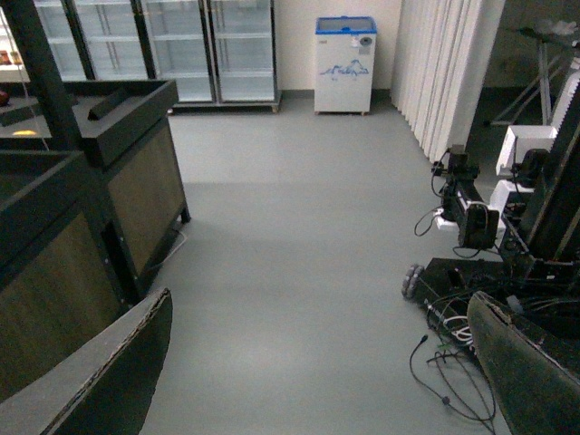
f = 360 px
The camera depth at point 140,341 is 80 mm.
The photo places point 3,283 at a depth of 722 mm.
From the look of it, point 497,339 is 87 mm from the camera.
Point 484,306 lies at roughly 94 mm from the camera.
